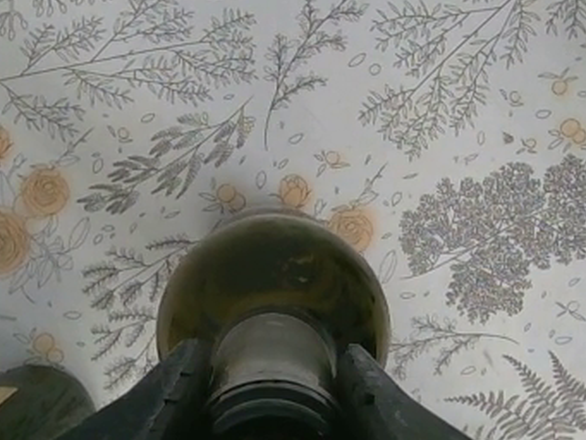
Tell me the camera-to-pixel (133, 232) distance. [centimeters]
38.7 centimeters
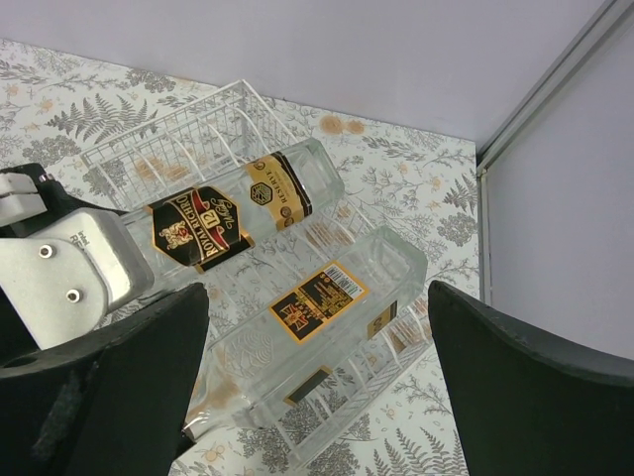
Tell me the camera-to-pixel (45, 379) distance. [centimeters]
6.2 centimeters
